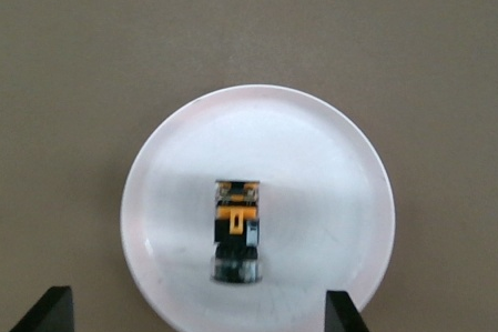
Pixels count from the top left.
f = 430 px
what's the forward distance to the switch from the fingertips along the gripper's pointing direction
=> 113 mm.
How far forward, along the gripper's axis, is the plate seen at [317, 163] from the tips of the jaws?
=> 134 mm.
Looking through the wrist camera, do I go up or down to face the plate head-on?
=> Up.
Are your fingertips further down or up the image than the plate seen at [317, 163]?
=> Down.
